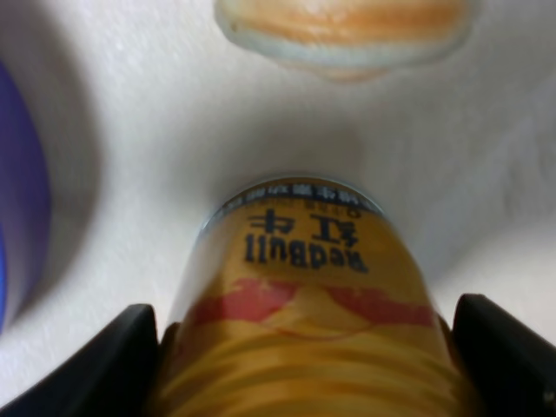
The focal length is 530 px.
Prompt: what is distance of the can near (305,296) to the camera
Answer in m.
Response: Looks like 0.088m.

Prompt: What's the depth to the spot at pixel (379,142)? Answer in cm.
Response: I'd say 15.0cm.

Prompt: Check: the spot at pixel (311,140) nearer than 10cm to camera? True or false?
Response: false

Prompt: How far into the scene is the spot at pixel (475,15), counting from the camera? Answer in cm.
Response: Looks like 13.5cm.

